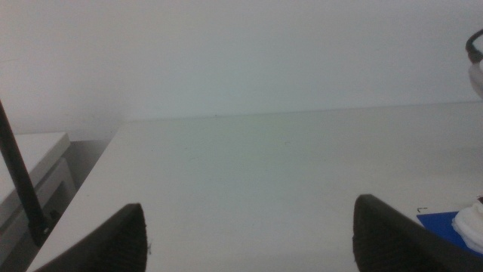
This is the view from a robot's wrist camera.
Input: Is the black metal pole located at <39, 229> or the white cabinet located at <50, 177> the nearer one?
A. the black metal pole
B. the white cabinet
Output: A.
